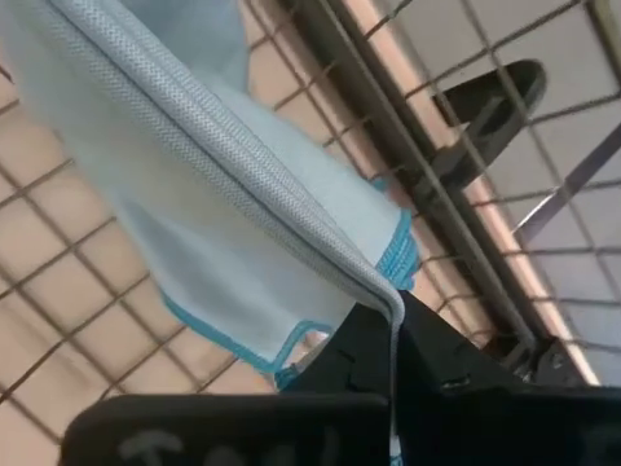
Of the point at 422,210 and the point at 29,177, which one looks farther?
the point at 422,210

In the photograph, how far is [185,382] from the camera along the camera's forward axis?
0.645 feet

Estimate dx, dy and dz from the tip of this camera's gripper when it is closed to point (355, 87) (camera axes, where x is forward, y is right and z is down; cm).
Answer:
(9.7, 0.4, -9.1)

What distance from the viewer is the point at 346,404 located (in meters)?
0.035

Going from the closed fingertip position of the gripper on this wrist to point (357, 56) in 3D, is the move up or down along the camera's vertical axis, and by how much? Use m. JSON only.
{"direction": "up", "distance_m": 0.103}

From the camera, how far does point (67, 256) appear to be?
179 mm

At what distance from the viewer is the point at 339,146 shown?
21.3 centimetres

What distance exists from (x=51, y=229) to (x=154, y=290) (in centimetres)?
4.7

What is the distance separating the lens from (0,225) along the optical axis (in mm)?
171

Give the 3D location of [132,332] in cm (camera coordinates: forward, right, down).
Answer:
(18.8, -7.8, 4.3)

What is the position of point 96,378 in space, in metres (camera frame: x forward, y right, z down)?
(0.185, -0.091, 0.062)

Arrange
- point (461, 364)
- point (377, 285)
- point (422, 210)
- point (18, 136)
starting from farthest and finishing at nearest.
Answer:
1. point (422, 210)
2. point (18, 136)
3. point (377, 285)
4. point (461, 364)

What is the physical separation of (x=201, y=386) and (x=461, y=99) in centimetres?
19.5

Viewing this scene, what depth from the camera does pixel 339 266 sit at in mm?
94

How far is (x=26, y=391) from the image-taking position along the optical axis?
177 mm

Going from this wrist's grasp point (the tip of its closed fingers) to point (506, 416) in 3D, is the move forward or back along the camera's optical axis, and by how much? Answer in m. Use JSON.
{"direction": "back", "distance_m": 0.067}

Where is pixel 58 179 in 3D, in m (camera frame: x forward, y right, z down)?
(0.177, -0.102, -0.022)

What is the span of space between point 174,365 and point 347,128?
0.141 m

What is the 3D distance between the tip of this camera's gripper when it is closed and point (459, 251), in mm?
141

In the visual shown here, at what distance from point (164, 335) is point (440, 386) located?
0.158 meters

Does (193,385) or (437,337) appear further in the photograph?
(193,385)

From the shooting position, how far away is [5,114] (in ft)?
0.557

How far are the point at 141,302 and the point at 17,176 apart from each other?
69 millimetres

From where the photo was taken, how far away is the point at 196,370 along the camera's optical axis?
0.198 meters

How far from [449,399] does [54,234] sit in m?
0.173

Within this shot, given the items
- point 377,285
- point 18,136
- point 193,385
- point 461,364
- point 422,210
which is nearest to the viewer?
point 461,364

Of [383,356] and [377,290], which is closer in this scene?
[383,356]
